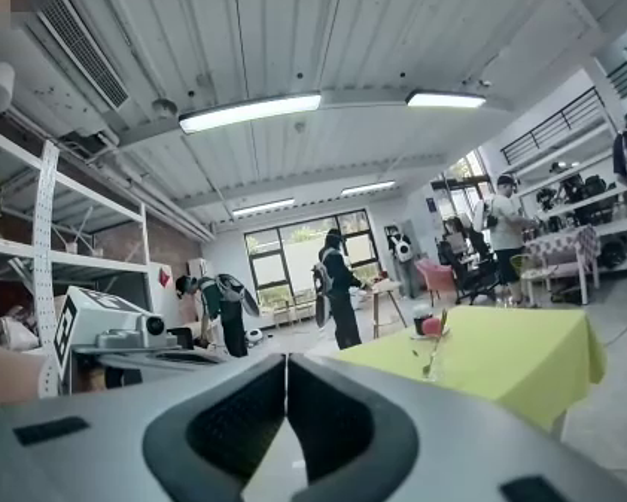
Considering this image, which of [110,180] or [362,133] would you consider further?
[362,133]

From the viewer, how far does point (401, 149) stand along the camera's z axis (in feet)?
12.424

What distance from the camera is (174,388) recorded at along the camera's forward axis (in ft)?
0.200

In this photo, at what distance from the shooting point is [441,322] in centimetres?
53.1

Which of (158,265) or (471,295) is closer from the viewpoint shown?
(158,265)

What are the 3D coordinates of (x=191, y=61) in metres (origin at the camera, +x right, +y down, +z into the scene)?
(-0.904, -1.475, 1.247)

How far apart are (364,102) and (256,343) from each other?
4209mm

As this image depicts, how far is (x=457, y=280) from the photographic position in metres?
3.216

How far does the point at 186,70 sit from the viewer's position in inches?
51.44

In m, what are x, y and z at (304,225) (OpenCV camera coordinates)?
(-0.185, -0.537, 4.720)

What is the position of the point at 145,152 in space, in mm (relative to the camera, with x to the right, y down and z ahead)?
(-1925, -1145, 2027)

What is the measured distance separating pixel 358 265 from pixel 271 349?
2444 mm

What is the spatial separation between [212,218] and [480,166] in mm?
5733

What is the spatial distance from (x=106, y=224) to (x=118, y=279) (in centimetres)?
47.0

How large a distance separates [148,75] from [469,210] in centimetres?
578.6

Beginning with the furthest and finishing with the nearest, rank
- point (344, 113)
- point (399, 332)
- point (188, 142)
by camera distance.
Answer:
point (344, 113), point (188, 142), point (399, 332)

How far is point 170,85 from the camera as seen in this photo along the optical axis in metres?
1.372

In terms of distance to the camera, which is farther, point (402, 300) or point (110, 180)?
point (402, 300)

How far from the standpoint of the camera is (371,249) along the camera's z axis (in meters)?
4.883

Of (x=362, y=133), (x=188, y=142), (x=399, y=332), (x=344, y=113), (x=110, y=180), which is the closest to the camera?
(x=399, y=332)

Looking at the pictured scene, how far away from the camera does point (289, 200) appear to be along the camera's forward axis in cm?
401.5

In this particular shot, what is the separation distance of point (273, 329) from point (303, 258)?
69.78 inches

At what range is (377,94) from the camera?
2.097m
